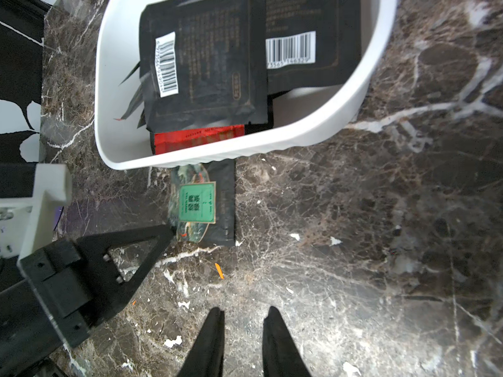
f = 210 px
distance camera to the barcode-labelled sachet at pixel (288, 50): 120mm
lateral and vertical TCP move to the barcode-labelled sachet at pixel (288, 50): 26mm to the right; 102mm up
